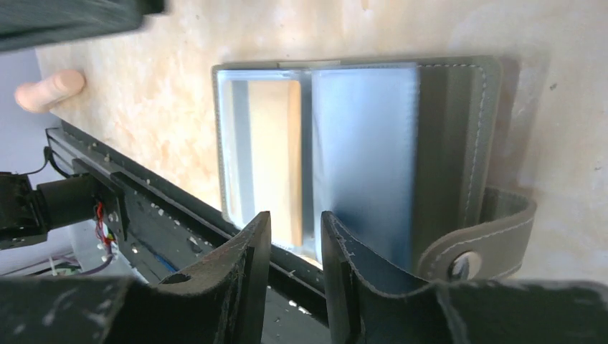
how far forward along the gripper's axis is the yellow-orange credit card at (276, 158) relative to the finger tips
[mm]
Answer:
30 mm.
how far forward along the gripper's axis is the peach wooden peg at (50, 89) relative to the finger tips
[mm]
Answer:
259 mm.
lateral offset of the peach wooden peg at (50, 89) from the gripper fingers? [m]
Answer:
Left by 0.323 m.
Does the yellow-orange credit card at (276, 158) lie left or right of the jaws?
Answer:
Left.
